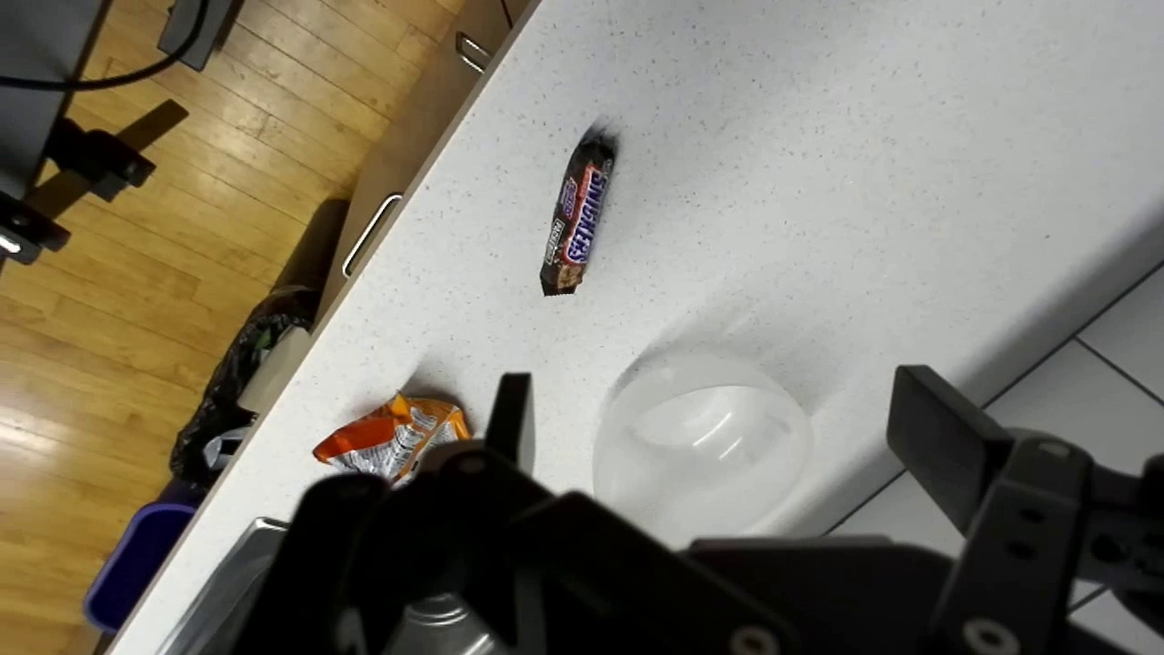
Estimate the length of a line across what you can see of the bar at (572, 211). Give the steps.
True size ≈ 3.5 cm
Edges: (554, 207), (599, 219)
Apparent size = sqrt((599 - 554)^2 + (219 - 207)^2) = 47 px
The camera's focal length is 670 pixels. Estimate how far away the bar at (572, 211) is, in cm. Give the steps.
Distance = focal length * true size / apparent size = 670 * 3.5 / 47 = 49.9 cm
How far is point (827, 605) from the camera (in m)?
0.087
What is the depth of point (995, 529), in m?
0.092
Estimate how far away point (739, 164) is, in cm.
51.4
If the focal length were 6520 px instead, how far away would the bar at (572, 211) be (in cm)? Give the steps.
Distance = focal length * true size / apparent size = 6520 * 3.5 / 47 = 485.5 cm
